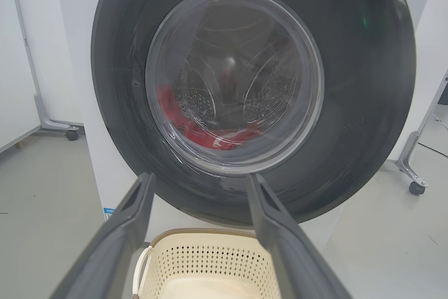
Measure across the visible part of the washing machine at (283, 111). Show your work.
True size ≈ 50.9 cm
Endpoints: (82, 111), (407, 111)
Size in the image = 407 − 82 = 325 px
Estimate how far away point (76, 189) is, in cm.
74.7
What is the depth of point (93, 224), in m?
0.634
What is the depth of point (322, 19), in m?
0.307
